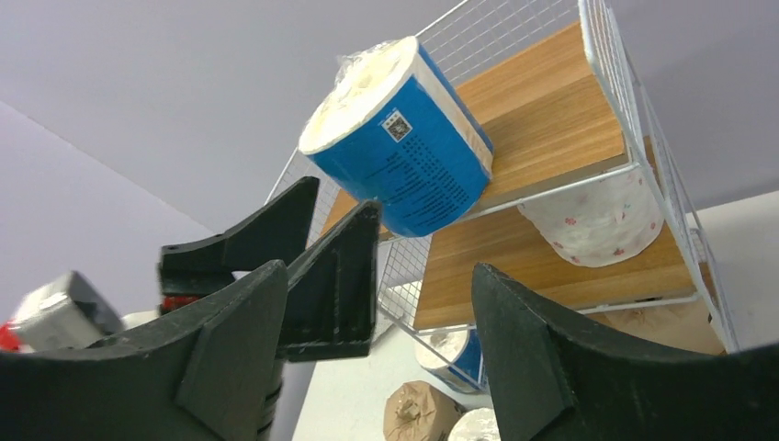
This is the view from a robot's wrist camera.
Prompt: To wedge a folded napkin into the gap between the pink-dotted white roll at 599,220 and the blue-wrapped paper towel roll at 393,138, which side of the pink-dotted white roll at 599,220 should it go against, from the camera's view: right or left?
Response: left

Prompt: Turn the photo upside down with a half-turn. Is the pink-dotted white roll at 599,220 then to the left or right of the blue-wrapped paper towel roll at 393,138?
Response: left

